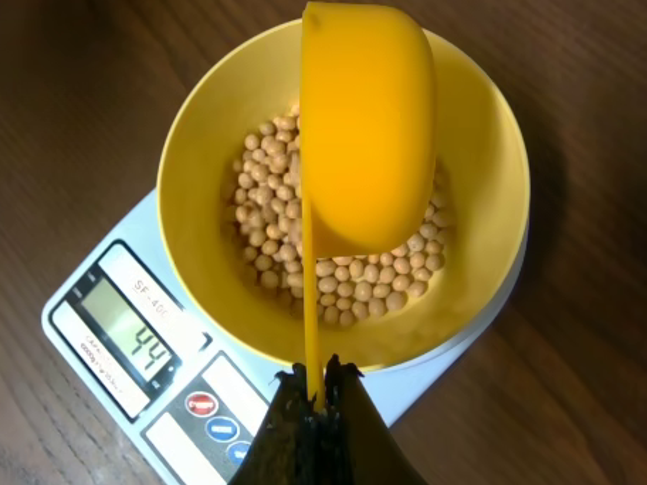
Question: What's the depth to the bright yellow scoop @ (369, 126)? Give it in cm.
Answer: 10.3 cm

Question: am i right that point (453, 63) is further from camera than point (251, 231)
True or false?
Answer: false

Question: What is the direct line distance between the bright yellow scoop @ (369, 126) and the pale yellow bowl @ (205, 148)? Give it in cm.
Answer: 8.4 cm

